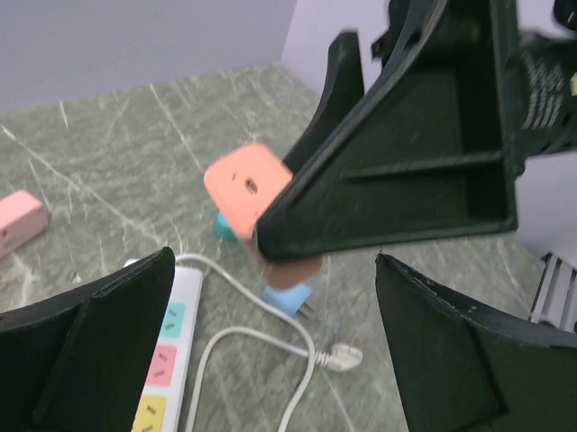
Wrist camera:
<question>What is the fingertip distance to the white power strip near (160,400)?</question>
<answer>The fingertips are 20.9 centimeters from the white power strip near (160,400).</answer>
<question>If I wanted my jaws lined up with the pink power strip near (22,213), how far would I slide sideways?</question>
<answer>Close to 25.3 centimeters left.</answer>
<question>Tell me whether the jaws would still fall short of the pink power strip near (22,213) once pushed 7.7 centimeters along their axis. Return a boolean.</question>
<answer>True</answer>
